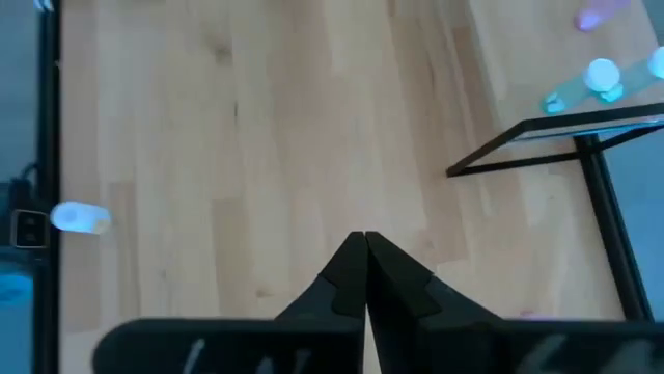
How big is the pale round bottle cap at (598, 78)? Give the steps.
Actual span ≈ 2.9 cm
Endpoints: (589, 88), (614, 63)
Apparent span = √((614 − 589)² + (88 − 63)²) = 35 px
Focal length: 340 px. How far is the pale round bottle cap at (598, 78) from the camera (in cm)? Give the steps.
Distance from the camera = focal length × actual span / apparent span = 340 × 2.9 / 35 = 28.2 cm
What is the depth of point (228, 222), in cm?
43.8
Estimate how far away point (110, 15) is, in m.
0.478
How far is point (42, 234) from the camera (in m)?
0.400
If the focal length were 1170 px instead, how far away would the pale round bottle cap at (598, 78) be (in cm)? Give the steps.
Distance from the camera = focal length × actual span / apparent span = 1170 × 2.9 / 35 = 96.9 cm
